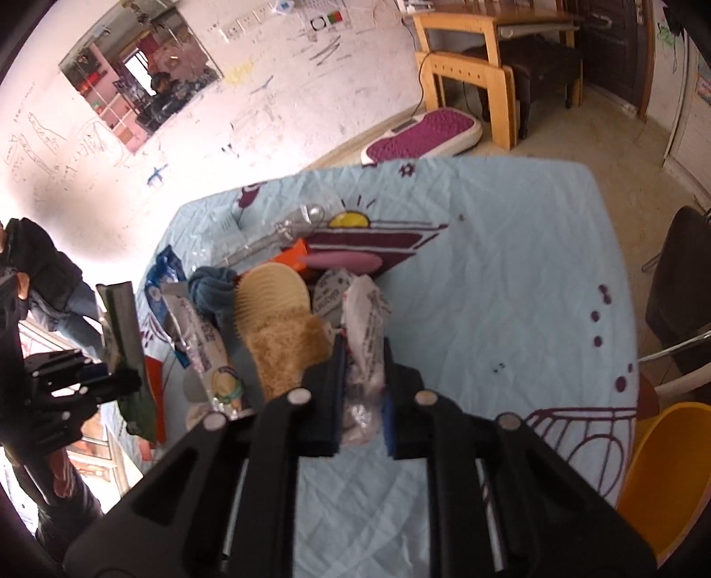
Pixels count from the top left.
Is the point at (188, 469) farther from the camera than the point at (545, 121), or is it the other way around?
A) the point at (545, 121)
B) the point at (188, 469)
A
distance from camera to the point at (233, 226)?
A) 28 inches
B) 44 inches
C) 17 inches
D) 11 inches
D
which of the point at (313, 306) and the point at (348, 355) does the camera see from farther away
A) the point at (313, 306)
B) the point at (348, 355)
A
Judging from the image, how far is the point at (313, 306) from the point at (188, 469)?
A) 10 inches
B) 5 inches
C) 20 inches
B
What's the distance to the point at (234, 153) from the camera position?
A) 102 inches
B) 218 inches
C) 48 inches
C
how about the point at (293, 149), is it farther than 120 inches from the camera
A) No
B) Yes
A
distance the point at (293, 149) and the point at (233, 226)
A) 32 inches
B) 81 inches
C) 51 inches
C
